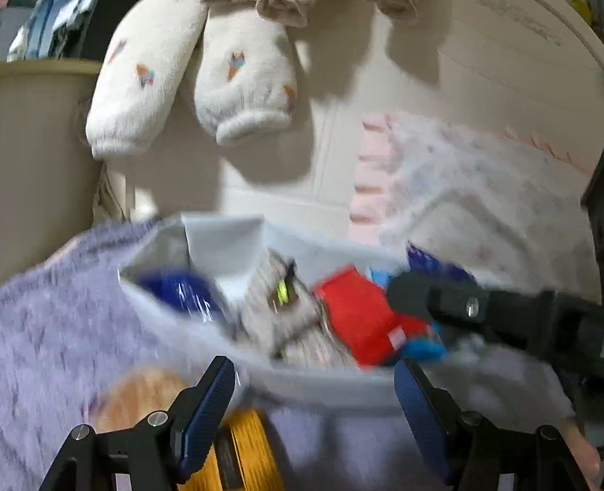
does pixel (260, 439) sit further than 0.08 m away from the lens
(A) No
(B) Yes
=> B
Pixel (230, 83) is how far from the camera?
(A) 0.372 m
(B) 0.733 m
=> A
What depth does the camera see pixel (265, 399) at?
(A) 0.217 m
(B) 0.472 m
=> A
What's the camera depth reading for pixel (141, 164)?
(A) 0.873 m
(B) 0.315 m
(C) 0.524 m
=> C
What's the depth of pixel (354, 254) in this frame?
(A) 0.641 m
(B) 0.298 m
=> B
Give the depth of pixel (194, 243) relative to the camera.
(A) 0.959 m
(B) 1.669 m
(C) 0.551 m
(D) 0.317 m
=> D
